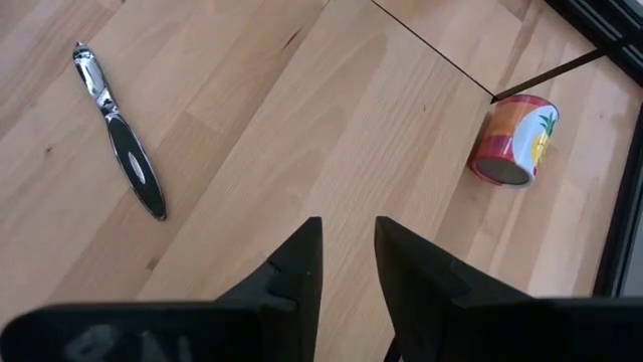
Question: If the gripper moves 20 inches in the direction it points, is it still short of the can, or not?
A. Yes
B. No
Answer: B.

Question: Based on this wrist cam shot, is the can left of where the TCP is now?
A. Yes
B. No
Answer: B.

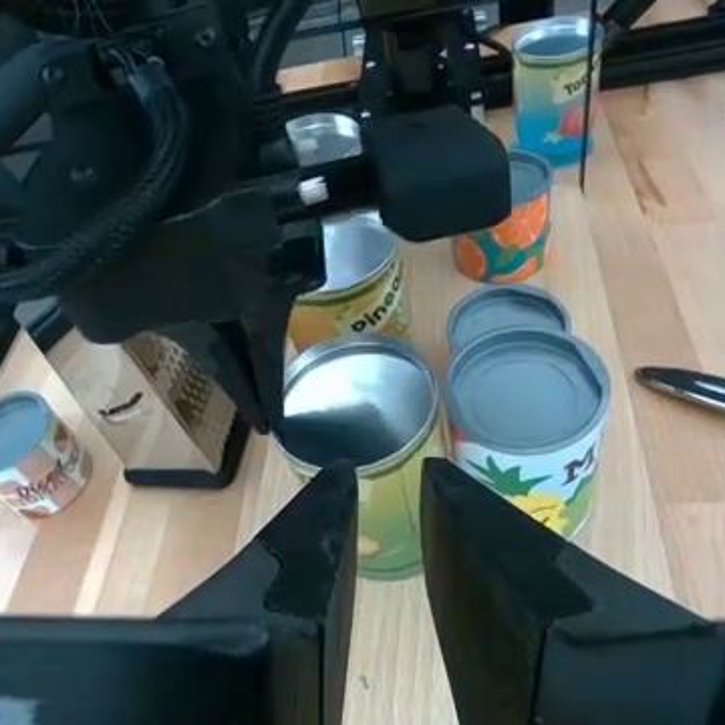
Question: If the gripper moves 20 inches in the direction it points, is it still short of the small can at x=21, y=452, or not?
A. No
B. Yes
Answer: A.

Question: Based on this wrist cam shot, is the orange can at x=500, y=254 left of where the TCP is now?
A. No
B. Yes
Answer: A.

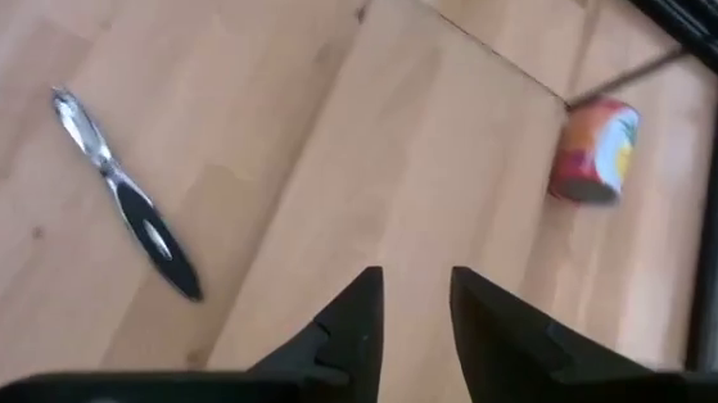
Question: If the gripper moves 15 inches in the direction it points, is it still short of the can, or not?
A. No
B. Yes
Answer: A.

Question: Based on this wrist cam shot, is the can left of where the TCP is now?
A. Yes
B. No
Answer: B.

